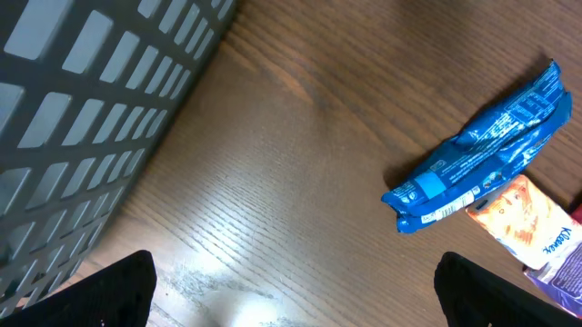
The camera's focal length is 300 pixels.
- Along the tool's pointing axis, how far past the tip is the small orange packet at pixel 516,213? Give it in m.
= 0.137
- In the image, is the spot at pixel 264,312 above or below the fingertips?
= below
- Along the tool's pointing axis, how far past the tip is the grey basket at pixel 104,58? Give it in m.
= 0.069
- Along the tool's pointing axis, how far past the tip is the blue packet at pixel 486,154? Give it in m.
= 0.163
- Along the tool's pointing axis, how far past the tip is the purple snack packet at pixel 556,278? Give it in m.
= 0.113
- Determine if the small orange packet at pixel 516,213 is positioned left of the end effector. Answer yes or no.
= no
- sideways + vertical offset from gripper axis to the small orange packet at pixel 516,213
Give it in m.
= right 0.192 and down 0.076
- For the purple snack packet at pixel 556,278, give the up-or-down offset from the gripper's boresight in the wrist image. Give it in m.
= down 0.128
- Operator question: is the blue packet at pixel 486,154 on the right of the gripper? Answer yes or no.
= yes
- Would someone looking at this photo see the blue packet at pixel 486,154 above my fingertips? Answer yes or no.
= yes
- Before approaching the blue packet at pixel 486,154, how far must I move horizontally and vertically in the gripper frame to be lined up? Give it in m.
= right 0.169 and down 0.033
